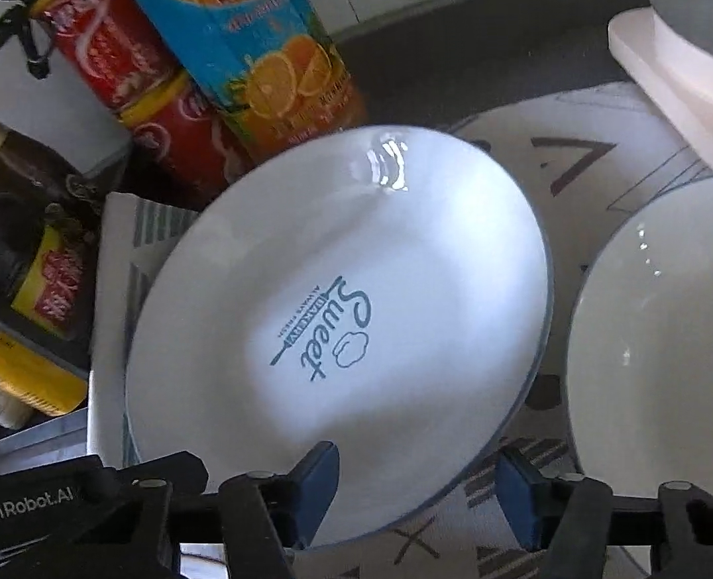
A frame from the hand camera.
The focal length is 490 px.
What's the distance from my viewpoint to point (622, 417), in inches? I'd say 5.7 in.
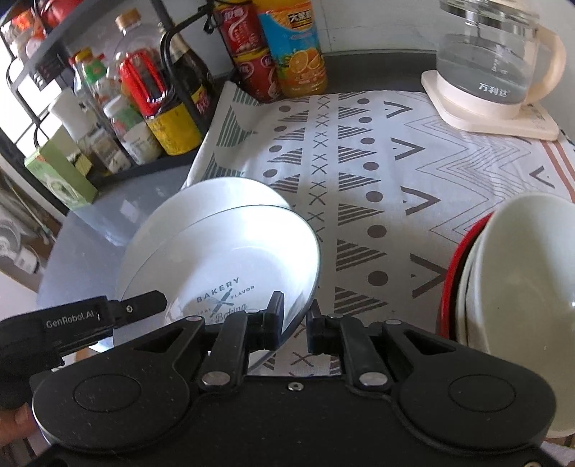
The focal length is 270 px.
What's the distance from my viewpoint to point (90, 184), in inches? I'd say 16.4 in.
